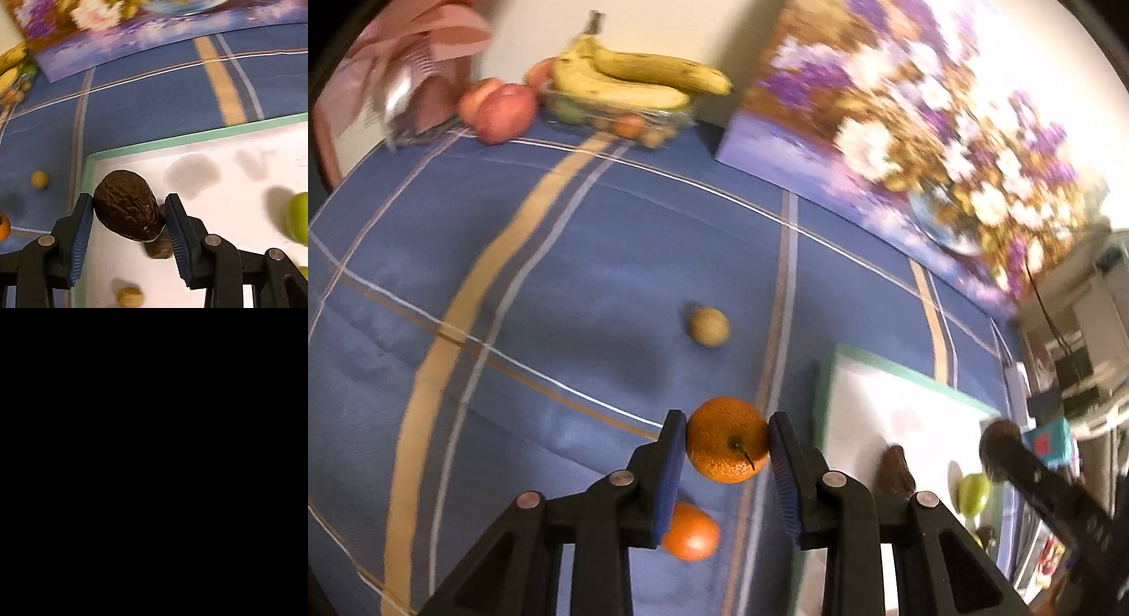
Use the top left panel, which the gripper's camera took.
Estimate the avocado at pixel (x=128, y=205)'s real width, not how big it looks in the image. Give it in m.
0.033 m
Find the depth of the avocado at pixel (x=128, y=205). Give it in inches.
4.3 in
